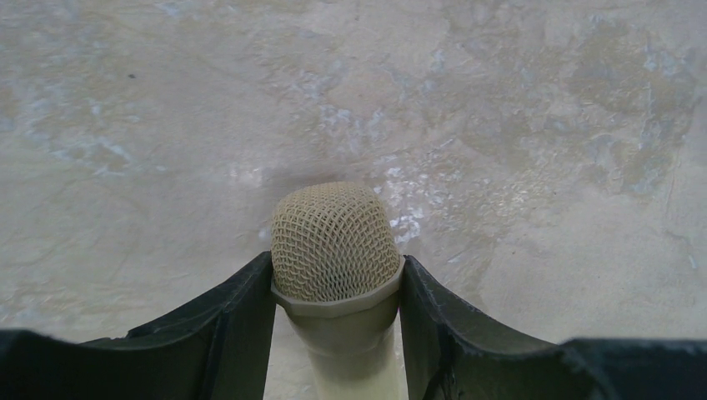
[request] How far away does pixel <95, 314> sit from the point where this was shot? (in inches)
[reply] 6.8 in
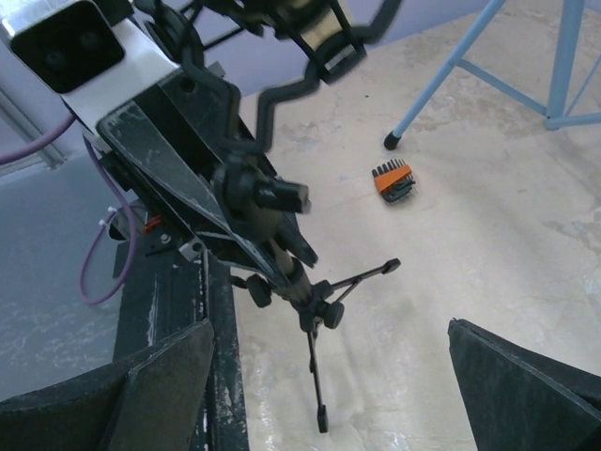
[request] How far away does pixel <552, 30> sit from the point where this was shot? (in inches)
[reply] 26.3 in
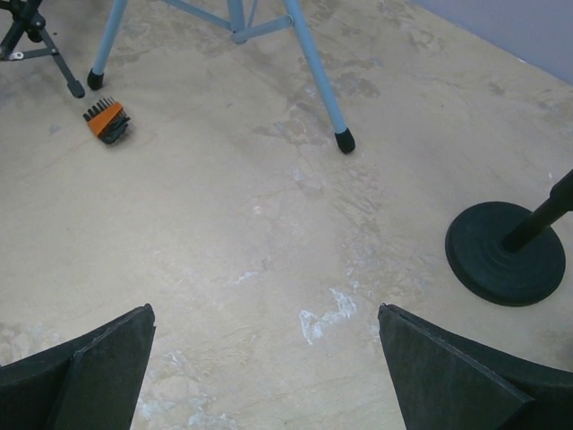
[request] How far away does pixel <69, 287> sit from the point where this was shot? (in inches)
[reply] 15.6 in
